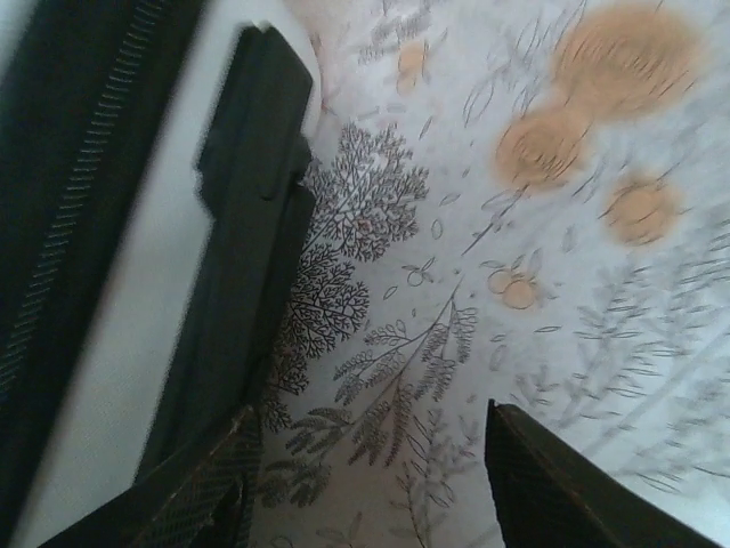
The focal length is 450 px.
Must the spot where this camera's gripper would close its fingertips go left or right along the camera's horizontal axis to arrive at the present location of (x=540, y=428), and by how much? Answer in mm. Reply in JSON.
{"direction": "right", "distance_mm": 29}

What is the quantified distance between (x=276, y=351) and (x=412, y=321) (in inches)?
2.25

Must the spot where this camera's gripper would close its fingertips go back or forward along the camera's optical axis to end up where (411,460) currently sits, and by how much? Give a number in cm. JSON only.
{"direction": "forward", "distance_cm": 5.3}

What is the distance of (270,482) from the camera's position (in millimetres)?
166

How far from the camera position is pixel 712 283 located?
5.02 inches

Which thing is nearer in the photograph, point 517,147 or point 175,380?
point 175,380

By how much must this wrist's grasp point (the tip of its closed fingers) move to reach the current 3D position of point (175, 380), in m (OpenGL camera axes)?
(-0.051, 0.005, -0.018)

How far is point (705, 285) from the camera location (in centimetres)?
12.8

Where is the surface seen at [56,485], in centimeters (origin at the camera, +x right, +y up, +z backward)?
(-6.7, -4.6, -9.5)

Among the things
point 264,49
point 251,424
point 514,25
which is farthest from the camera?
point 514,25

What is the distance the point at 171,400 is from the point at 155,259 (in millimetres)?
36

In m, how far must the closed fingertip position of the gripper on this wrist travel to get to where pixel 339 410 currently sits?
0.070

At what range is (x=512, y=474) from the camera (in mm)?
81

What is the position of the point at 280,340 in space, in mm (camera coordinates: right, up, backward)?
(-34, -27, -178)

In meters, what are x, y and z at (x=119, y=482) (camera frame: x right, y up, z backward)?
(-0.061, -0.051, -0.108)

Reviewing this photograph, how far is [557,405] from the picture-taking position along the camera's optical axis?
13.6 cm

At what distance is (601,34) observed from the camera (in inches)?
6.16

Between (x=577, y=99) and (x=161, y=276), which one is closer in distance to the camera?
(x=161, y=276)

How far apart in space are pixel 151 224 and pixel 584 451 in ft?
0.441

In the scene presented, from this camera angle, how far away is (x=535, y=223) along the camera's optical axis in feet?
0.494

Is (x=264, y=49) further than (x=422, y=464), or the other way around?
(x=422, y=464)

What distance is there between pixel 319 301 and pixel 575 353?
0.092 metres

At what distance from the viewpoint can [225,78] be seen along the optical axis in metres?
0.113

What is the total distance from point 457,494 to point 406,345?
0.050m

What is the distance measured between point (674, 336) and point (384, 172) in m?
0.112

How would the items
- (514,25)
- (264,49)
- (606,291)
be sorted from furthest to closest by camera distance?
(514,25), (606,291), (264,49)

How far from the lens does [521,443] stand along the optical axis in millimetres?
74
